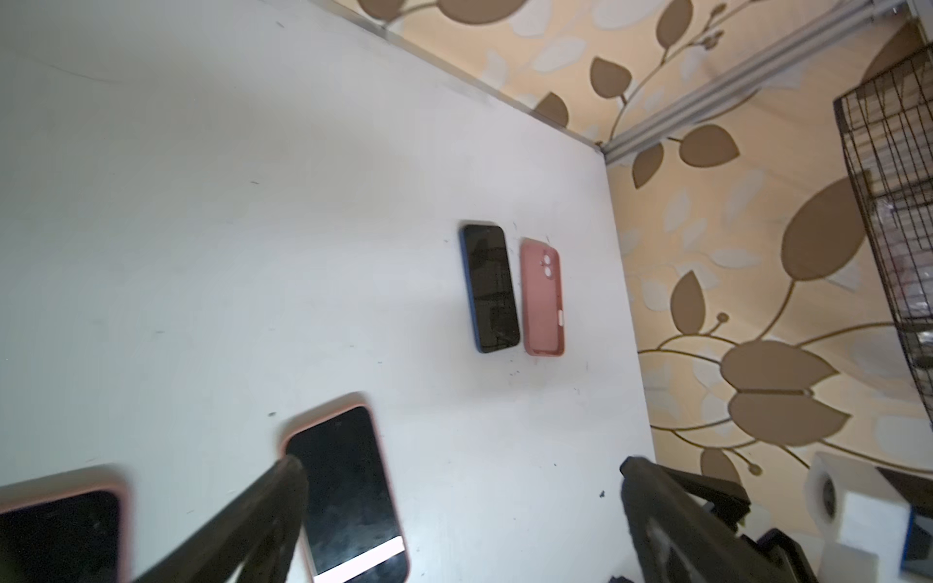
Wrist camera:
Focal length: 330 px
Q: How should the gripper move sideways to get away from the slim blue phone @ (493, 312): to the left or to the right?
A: left
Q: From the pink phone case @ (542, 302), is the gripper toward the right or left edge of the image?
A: left
